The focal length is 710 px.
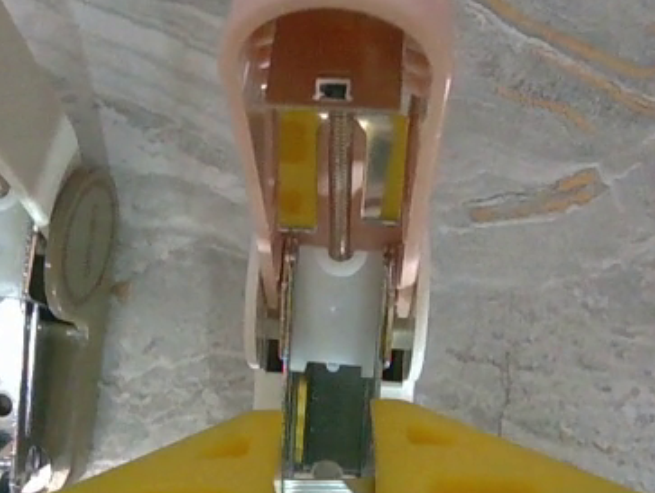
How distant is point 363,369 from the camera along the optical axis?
11.1 centimetres

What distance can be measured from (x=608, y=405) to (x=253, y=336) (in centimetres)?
6.6

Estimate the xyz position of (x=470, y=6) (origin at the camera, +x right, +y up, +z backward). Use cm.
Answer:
(2.5, 4.3, -12.2)

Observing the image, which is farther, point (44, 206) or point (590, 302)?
point (590, 302)

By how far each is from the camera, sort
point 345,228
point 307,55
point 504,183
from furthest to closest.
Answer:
1. point 504,183
2. point 345,228
3. point 307,55

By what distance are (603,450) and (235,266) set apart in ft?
0.24

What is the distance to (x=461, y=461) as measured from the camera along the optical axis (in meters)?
0.08

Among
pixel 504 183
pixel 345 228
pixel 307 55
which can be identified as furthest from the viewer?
pixel 504 183

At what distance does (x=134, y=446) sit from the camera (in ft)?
0.44

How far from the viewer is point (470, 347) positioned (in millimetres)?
129

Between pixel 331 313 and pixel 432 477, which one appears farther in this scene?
pixel 331 313

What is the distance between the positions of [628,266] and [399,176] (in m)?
0.06

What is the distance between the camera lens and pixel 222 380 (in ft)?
0.43

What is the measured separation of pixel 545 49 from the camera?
12.2 centimetres

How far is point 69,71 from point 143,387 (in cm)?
6.0

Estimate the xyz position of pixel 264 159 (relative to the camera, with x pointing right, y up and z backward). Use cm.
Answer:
(-0.7, 1.0, -7.9)

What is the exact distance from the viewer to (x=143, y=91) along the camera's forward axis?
127 millimetres

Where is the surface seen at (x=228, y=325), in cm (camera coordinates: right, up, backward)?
(-1.8, -1.4, -13.1)

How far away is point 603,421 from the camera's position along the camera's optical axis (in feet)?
0.42

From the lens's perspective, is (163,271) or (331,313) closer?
(331,313)

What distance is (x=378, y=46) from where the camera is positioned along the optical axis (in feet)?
0.22

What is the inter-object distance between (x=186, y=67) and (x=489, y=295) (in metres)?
0.07

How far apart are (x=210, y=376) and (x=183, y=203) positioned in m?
0.03
